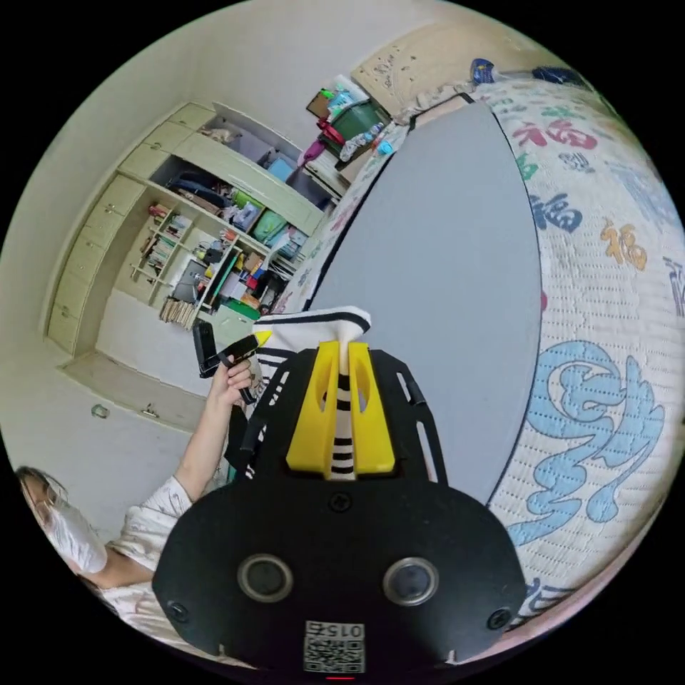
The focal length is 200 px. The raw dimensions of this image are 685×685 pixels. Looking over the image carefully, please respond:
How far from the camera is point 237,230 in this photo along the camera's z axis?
8.295ft

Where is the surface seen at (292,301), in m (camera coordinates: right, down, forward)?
(-0.209, -0.206, 0.860)

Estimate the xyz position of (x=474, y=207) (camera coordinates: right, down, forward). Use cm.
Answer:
(28.6, -29.7, 30.7)

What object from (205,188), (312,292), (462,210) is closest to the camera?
(462,210)

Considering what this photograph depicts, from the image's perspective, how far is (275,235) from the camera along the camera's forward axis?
2946 mm

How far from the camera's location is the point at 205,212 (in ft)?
7.234

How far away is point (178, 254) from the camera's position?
2.629m

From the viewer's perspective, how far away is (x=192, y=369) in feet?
10.574

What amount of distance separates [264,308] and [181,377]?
6.928ft

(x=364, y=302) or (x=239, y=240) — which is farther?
(x=239, y=240)

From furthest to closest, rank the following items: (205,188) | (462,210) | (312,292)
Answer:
(205,188)
(312,292)
(462,210)

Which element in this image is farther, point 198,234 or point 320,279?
point 198,234

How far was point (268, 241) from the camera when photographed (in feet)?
9.626

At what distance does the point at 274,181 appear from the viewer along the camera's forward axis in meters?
2.550

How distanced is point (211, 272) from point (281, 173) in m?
2.120

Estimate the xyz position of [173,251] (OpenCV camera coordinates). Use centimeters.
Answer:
(-282.9, -164.2, 250.1)

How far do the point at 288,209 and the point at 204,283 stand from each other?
71.45 inches

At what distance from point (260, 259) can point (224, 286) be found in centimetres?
76.6

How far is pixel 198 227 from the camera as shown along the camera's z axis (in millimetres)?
2714

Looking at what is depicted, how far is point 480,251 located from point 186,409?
3967 millimetres

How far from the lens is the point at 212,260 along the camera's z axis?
8.990 feet

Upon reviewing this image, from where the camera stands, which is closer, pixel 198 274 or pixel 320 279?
pixel 320 279

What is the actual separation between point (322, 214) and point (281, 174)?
1.070 m
